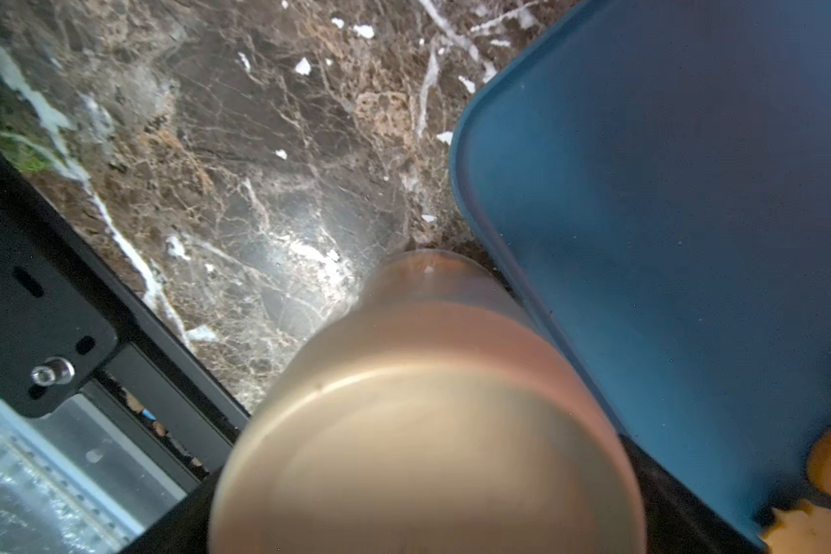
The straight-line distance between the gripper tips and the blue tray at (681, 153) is 157 mm.
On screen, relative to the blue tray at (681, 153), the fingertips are lower.
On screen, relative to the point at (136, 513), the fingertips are higher.
